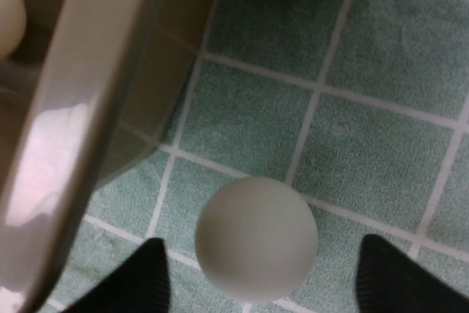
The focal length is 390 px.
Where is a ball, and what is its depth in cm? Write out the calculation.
Location: (255, 229)
Endpoints: (195, 240), (317, 240)
Size in pixels = 317 - 195 = 122 px
Actual size: about 3.9 cm
Distance = focal length * actual size / size in pixels = 390 * 3.9 / 122 = 12.5 cm
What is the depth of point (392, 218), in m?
0.139
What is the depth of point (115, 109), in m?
0.068
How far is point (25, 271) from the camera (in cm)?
7.1
